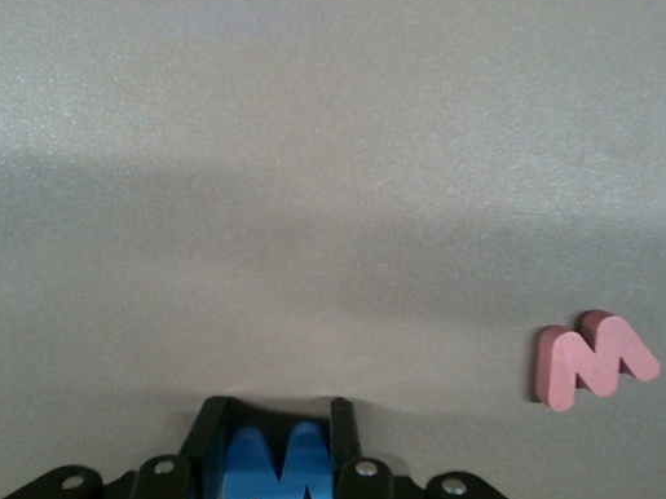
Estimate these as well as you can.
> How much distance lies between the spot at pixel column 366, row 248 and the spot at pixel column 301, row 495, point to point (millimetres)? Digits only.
76
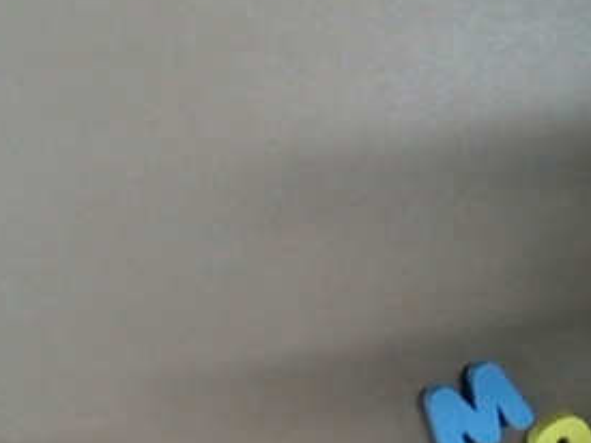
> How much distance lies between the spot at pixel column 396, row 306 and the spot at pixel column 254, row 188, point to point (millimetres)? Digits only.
71
